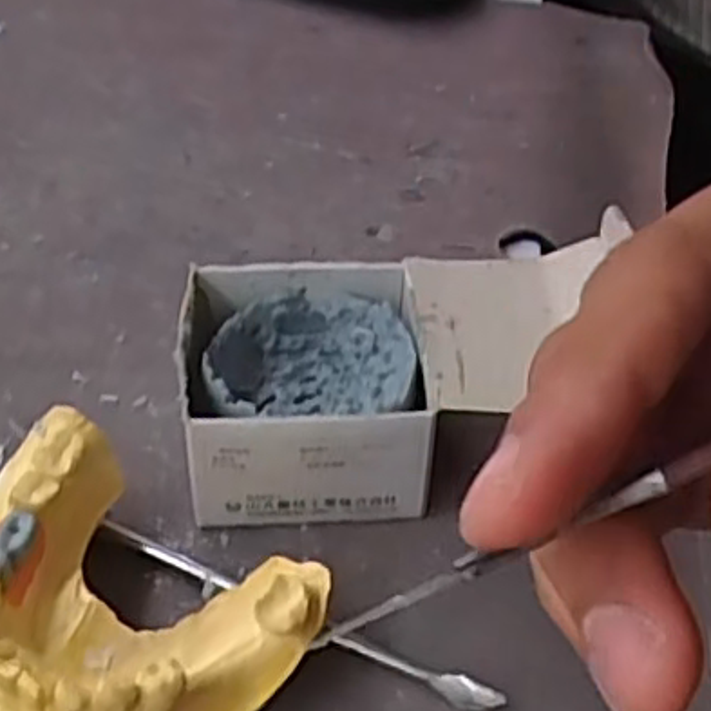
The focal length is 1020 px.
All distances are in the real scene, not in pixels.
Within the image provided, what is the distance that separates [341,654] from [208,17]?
30.1cm

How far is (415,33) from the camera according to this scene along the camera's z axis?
1.382ft

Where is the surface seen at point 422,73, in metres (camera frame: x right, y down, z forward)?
(0.027, -0.112, 0.396)

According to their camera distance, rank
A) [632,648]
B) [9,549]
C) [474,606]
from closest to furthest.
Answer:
[632,648]
[9,549]
[474,606]

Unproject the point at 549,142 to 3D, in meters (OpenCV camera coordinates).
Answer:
(0.072, -0.079, 0.374)

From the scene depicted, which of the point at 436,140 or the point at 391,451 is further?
the point at 436,140

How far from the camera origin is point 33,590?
19.9 centimetres

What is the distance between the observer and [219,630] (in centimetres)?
20.6

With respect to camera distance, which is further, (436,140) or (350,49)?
(350,49)

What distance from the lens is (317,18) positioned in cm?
43.3

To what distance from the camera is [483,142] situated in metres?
0.36

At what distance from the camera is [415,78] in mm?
394

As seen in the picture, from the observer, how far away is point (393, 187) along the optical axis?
0.34 metres

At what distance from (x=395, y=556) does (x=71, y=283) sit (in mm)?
133

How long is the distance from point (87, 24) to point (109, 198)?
12.6cm

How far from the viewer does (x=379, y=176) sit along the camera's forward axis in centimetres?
34.8

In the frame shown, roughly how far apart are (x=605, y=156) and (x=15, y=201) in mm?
219

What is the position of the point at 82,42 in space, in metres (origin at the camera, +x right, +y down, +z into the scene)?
(-0.111, -0.127, 0.404)

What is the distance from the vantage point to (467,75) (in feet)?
1.29

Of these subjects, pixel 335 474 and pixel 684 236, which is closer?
pixel 684 236

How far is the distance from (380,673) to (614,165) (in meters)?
0.24

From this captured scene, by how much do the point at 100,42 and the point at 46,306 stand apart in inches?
6.24

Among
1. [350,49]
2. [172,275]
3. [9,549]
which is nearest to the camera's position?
[9,549]
